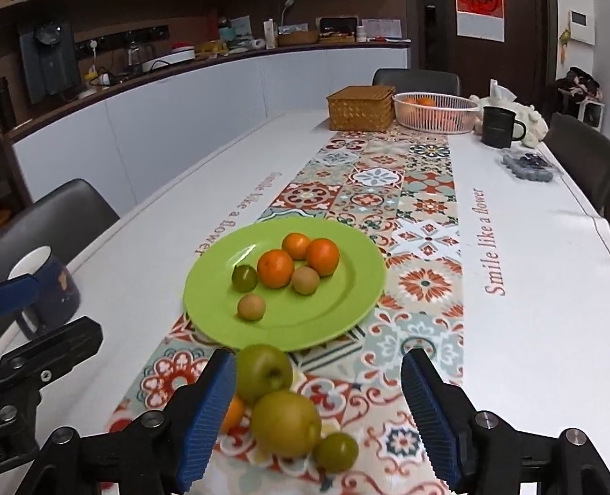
distance the small green fruit at pixel (337, 452) and the apple at pixel (263, 373)
[inches] No need to be exact.
3 inches
What's the distance from my viewpoint to the small green fruit at pixel (337, 452)? [inches] No need to be exact.
7 inches
In this picture, how far from the camera is the apple at pixel (263, 373)? [inches] No need to be exact.
9 inches
Between the pear at pixel (284, 424) and the spot at (405, 108), how far is it? [inches] No need to be exact.
34 inches
Where along the depth axis is the pear at pixel (284, 424), counting from the camera? [inches] No need to be exact.
8 inches
